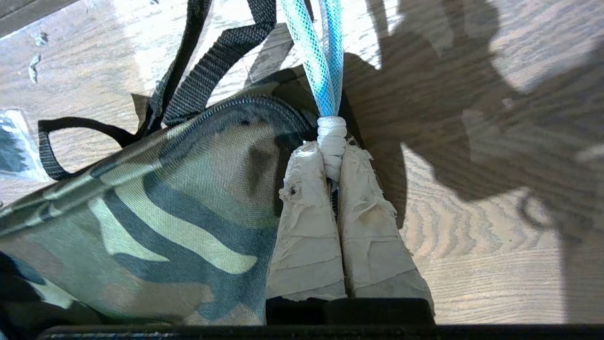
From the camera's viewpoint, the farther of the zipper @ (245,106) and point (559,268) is point (559,268).
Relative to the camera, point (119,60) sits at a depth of 314 mm.
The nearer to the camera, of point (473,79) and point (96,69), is point (473,79).
